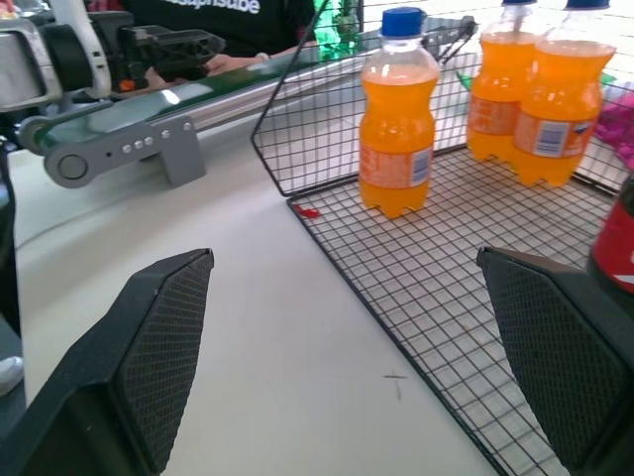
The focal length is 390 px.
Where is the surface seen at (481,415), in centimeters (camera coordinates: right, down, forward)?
(9.1, 9.6, 20.7)

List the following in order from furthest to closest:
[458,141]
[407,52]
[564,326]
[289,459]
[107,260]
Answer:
[458,141], [107,260], [407,52], [289,459], [564,326]

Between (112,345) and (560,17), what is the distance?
0.389 m

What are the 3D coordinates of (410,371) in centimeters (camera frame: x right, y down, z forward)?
(5.8, 8.0, 23.1)

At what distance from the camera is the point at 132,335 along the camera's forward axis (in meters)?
0.061

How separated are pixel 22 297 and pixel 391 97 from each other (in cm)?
32.4

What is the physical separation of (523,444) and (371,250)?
16.5 cm

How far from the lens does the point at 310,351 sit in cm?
24.6

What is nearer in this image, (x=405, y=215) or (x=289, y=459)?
(x=289, y=459)

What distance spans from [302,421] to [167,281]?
0.543 ft

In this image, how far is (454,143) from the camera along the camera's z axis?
1.475ft

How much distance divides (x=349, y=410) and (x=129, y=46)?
0.323 m

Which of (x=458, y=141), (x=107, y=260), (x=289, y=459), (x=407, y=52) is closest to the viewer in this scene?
(x=289, y=459)

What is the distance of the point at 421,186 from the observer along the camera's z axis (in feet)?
1.086

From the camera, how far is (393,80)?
0.917 ft

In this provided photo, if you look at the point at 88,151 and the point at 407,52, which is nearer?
the point at 407,52

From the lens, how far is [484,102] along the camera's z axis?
378 millimetres

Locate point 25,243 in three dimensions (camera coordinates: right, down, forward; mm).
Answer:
(-268, 7, 362)

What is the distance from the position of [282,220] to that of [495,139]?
22.7 cm

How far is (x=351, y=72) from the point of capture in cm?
53.1

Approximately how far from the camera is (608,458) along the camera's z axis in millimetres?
61

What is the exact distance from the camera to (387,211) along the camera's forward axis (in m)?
0.346
